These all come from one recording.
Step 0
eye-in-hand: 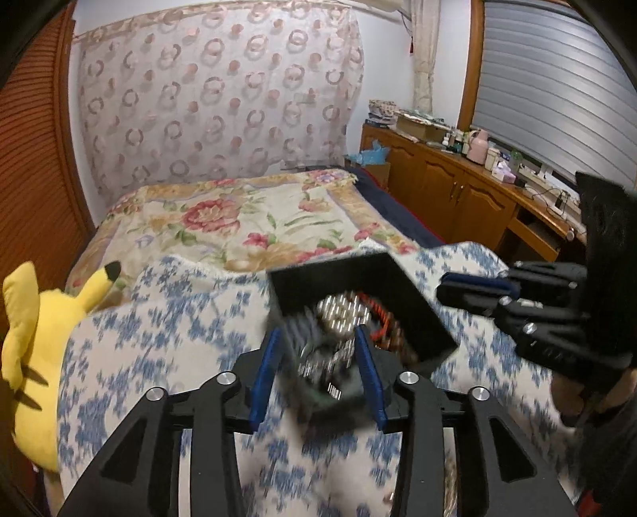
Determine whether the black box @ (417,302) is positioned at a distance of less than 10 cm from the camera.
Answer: nope
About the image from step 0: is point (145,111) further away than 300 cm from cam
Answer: nope
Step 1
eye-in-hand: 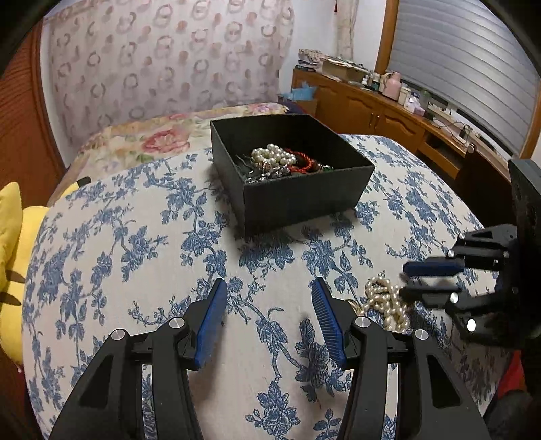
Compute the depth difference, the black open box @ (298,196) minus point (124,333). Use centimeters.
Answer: 9.8
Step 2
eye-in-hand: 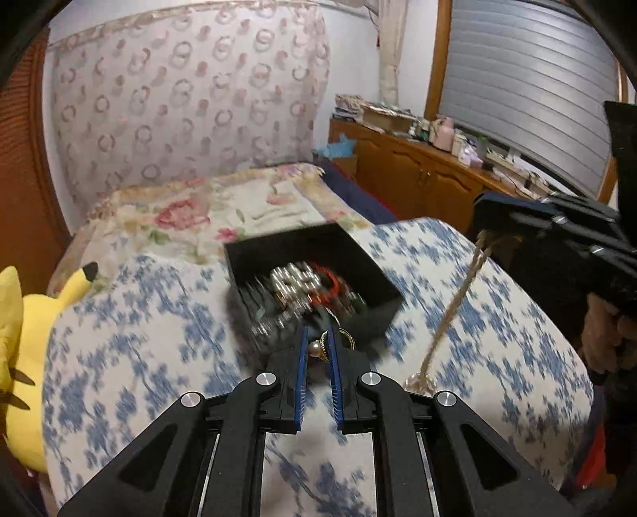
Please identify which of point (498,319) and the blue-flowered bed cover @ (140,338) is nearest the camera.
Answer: blue-flowered bed cover @ (140,338)
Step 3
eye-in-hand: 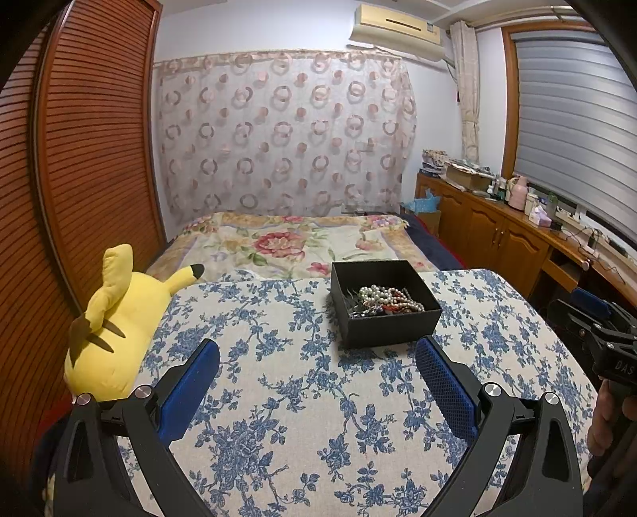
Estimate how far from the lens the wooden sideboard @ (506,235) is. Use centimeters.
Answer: 120.1
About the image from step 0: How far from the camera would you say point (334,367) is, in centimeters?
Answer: 18.0
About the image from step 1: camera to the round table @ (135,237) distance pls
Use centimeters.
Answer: 16.3
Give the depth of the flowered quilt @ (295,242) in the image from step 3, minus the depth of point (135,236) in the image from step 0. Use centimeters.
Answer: 46.8
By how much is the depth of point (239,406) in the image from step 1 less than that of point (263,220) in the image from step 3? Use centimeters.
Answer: 133.7
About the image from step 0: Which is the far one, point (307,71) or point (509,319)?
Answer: point (307,71)
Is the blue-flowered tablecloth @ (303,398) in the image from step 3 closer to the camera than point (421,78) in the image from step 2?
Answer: yep
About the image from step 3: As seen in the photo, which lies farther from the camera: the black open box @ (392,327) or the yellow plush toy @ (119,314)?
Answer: yellow plush toy
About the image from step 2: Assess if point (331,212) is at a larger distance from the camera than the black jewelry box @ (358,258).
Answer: yep
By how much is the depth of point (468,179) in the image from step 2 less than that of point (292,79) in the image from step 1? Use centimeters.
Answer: 71.3
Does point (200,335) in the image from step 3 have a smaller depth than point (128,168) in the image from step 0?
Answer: yep
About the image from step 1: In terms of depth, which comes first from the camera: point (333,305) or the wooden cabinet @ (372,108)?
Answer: point (333,305)
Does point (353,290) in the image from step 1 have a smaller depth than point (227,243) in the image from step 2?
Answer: yep
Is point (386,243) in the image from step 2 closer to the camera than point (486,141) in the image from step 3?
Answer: yep
